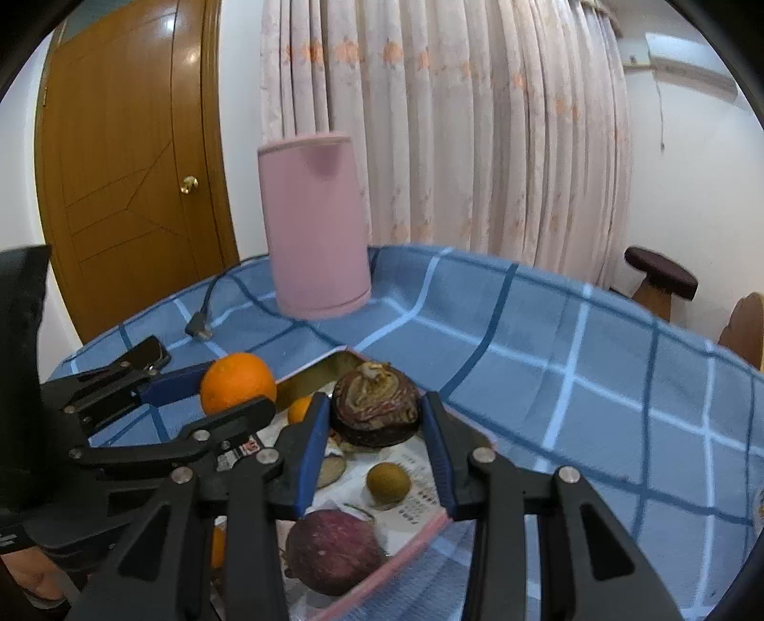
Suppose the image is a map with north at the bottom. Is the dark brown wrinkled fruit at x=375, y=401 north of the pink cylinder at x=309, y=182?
yes

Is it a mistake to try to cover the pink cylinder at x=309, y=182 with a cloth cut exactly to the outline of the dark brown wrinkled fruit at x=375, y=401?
yes

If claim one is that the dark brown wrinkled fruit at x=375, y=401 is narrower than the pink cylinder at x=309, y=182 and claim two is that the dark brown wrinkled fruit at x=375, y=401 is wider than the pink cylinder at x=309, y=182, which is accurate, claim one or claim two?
claim one

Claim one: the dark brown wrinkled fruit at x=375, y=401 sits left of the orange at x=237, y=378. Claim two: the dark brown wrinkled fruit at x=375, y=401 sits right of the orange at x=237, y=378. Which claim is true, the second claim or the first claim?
the second claim

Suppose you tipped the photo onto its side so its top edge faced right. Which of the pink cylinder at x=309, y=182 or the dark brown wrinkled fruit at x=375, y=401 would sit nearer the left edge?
the dark brown wrinkled fruit

